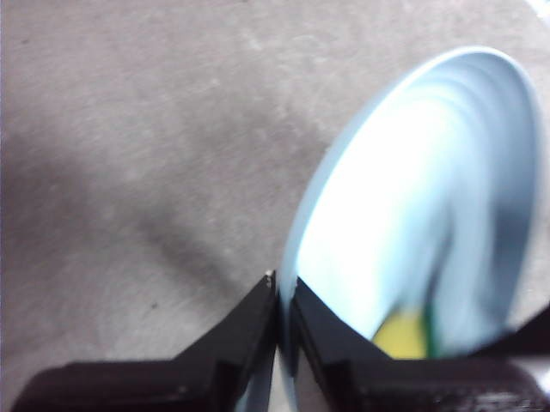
Work out how far pixel (436,288) is from the camera's viewpoint. A rough figure will do.
Looks like 0.20 metres.
Pixel (125,214) vs pixel (384,202): is the first one farther from the camera? Return a boolean.
True
depth of pixel (531,335)
A rough figure will do.
0.19 metres from the camera.
